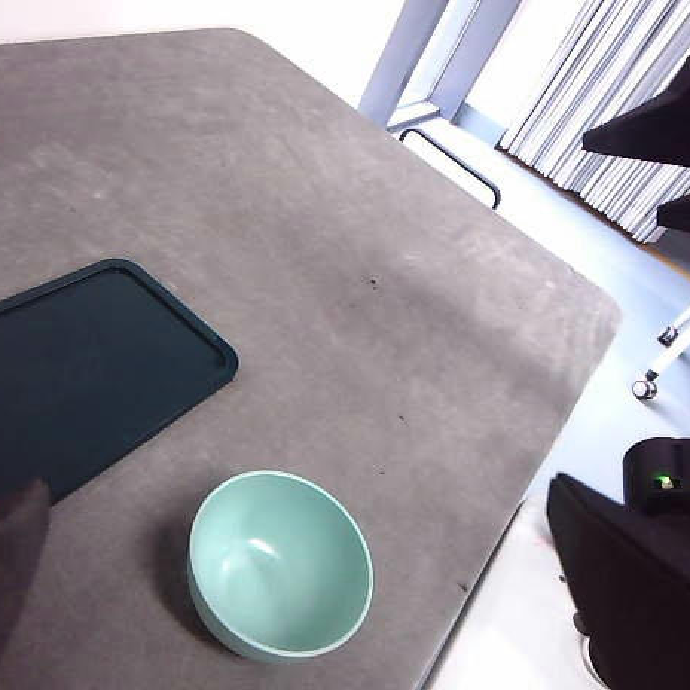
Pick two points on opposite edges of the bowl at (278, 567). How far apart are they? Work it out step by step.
Actual size ≈ 12.1 cm
Edge pixels: (280, 472), (280, 661)
Size in the image = 661 - 472 = 189 px
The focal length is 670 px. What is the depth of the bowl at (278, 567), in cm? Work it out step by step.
Depth = focal length · actual size / size in the image = 670 · 12.1 / 189 = 42.9 cm
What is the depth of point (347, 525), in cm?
45.8
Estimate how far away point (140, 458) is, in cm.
49.2
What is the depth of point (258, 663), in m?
0.423
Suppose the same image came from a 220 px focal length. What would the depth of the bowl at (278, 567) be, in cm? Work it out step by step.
Depth = focal length · actual size / size in the image = 220 · 12.1 / 189 = 14.1 cm
